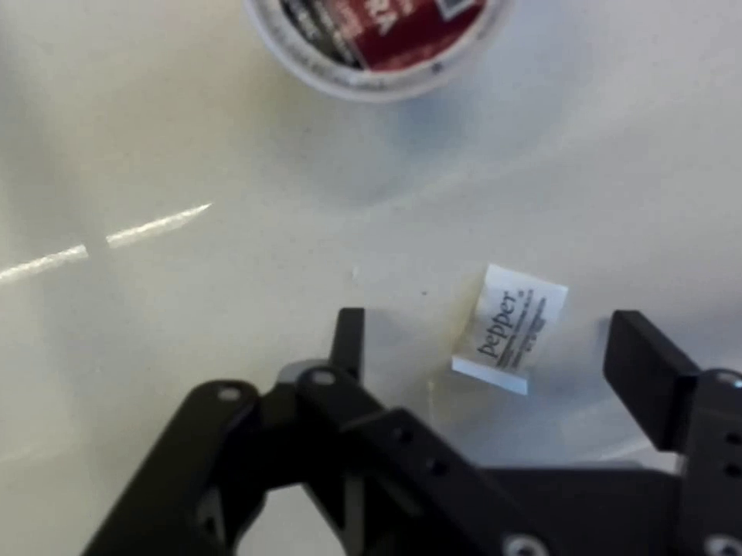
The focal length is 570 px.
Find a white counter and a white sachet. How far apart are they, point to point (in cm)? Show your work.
White counter: pixel (153, 347), depth: about 17.5 cm
White sachet: pixel (512, 328), depth: about 17.2 cm
Offset in the image plane: about 11.0 cm
Depth offset = 17.5 - 17.2 = 0.3 cm
Straight-line distance = sqrt(offset in the image plane^2 + depth offset^2) = sqrt(11.0^2 + 0.3^2) = 11.0 cm
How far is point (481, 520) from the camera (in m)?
0.073
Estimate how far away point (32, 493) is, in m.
0.194
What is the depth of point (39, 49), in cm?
14.4
